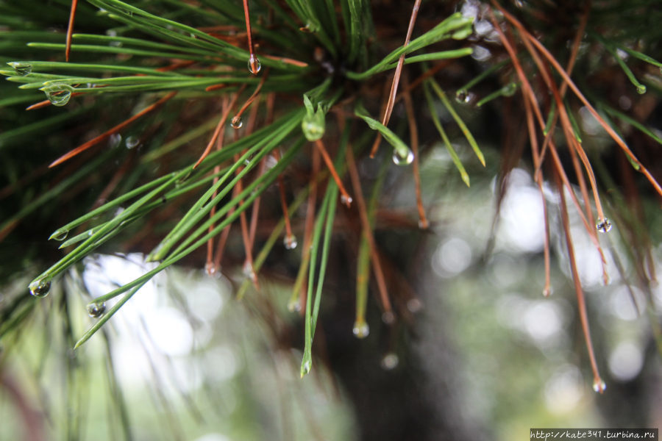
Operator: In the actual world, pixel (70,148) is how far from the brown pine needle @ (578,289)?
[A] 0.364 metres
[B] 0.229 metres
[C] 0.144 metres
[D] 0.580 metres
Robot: [C] 0.144 metres
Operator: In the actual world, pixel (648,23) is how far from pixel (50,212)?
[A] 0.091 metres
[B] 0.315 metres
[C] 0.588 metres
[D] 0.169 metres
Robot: [D] 0.169 metres
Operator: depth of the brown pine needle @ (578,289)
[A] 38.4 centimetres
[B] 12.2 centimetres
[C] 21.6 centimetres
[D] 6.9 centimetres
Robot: [B] 12.2 centimetres
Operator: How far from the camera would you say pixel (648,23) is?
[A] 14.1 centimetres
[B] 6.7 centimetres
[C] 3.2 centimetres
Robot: [A] 14.1 centimetres
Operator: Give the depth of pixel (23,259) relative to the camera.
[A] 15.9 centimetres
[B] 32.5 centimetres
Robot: [A] 15.9 centimetres
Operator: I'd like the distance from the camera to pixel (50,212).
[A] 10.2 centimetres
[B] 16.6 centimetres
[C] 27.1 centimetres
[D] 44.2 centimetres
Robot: [B] 16.6 centimetres
